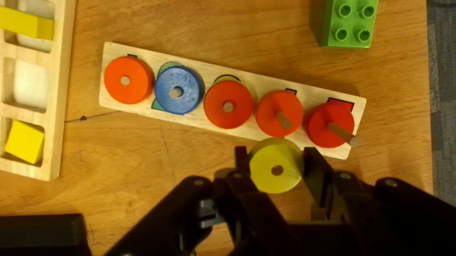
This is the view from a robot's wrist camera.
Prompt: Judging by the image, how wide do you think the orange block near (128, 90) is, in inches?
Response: Measured across, the orange block near (128, 90) comes to 1.5 inches.

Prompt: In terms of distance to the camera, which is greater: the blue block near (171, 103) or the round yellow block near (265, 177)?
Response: Between the blue block near (171, 103) and the round yellow block near (265, 177), the object deeper in the scene is the blue block.

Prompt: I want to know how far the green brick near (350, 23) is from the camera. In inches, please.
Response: From where the picture was taken, the green brick near (350, 23) is about 7.4 inches away.

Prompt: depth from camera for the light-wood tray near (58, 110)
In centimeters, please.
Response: Along the camera's viewing axis, the light-wood tray near (58, 110) is 22.6 centimeters out.

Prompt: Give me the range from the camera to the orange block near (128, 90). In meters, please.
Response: The estimated depth of the orange block near (128, 90) from the camera is 0.210 meters.

